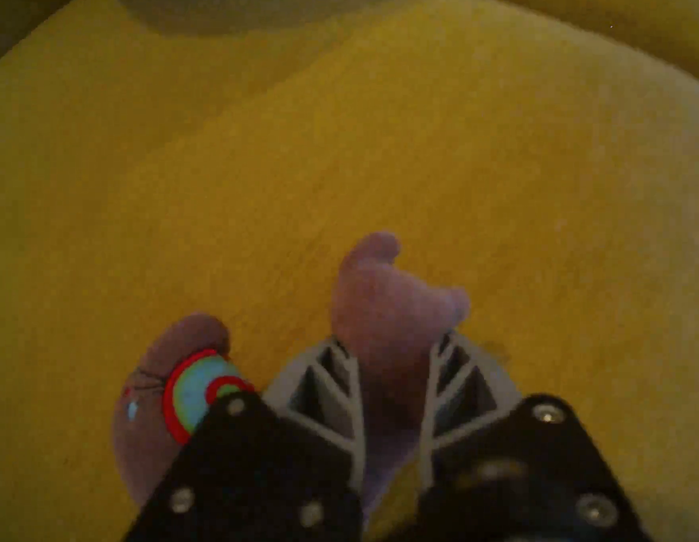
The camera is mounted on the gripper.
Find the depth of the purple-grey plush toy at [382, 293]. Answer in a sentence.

The range from the camera to the purple-grey plush toy at [382, 293] is 10.5 cm.

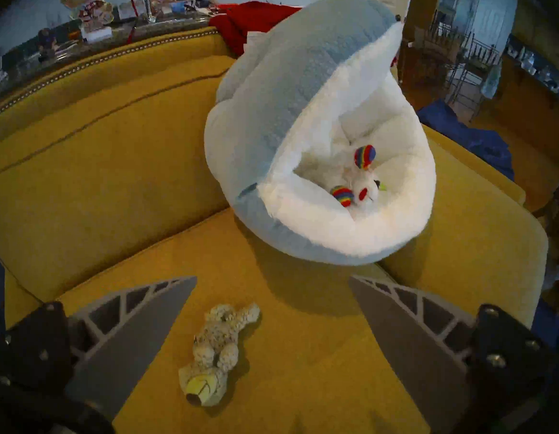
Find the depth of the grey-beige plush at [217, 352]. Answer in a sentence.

The range from the camera to the grey-beige plush at [217, 352] is 27.4 cm.

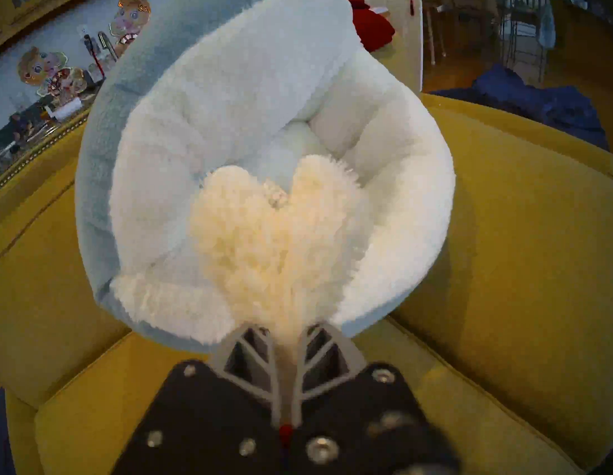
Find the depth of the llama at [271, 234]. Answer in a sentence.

The range from the camera to the llama at [271, 234] is 11.2 cm.

